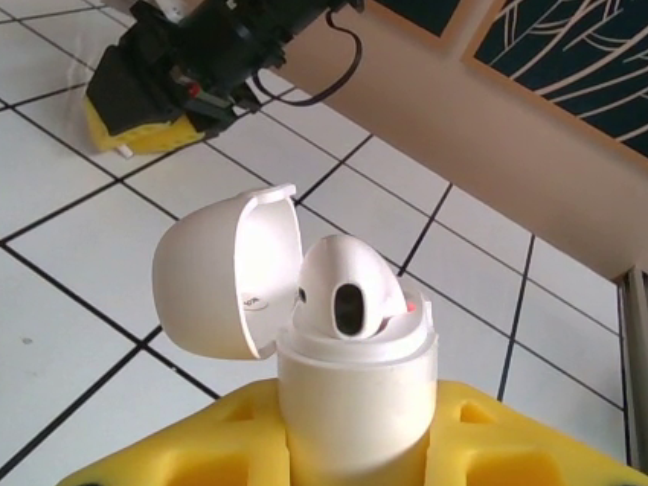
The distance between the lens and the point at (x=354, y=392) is 0.071 m.
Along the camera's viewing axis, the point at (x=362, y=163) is 0.589 m out.
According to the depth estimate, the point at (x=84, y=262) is 0.356 m from the camera.
